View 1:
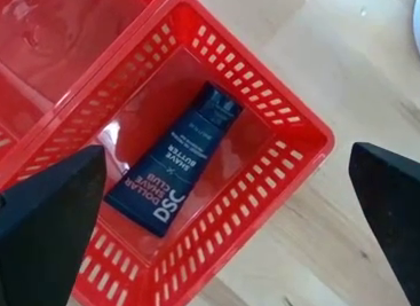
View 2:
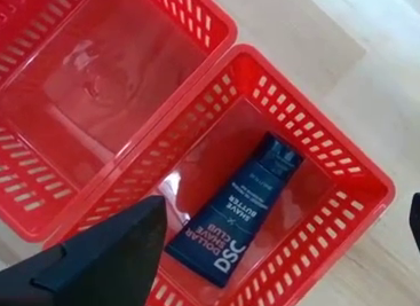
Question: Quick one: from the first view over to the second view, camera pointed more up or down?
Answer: up

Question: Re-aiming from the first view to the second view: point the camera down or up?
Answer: up

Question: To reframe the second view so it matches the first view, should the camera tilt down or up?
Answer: down

